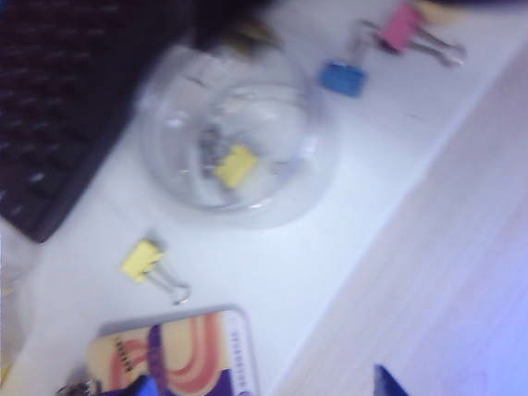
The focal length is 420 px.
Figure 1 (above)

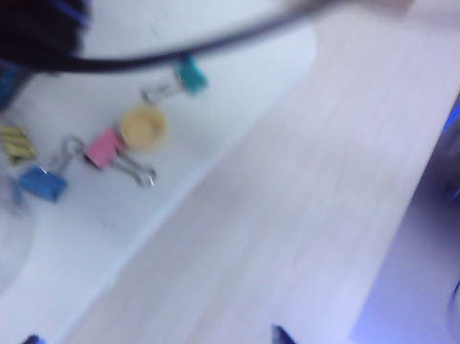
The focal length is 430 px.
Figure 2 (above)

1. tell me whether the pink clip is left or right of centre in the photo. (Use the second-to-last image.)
right
